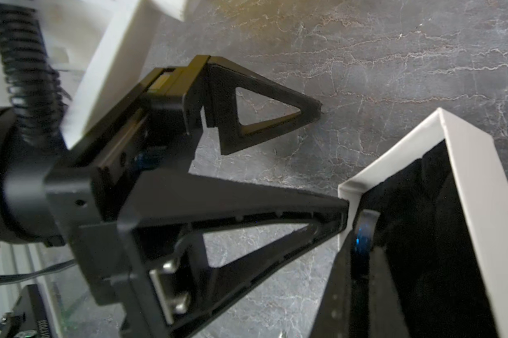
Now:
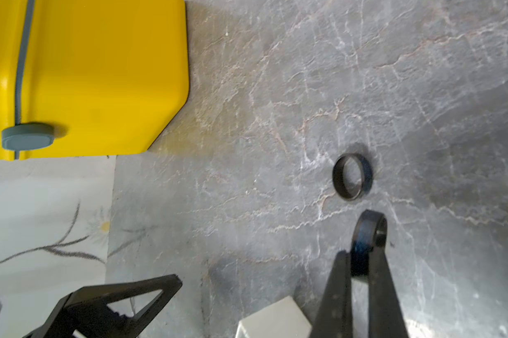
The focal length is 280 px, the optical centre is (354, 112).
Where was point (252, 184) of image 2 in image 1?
[415, 27]
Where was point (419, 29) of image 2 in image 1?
out of view
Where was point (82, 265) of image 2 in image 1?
hidden
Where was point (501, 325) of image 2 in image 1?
out of view
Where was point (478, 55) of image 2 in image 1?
out of view
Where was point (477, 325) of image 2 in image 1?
out of view
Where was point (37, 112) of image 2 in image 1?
out of view
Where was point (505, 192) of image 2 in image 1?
out of view
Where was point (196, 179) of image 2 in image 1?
[302, 23]
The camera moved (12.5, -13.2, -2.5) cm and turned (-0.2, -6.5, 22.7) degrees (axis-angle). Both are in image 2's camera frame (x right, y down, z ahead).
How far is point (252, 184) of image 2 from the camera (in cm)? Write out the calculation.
Same point in image 1: (415, 27)
Lens distortion: small, but non-square pixels can throw off triangulation
Depth by eye ~ 22.9 cm
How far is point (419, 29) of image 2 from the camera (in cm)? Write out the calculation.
Same point in image 1: out of view, so can't triangulate
Depth by eye ~ 13.7 cm
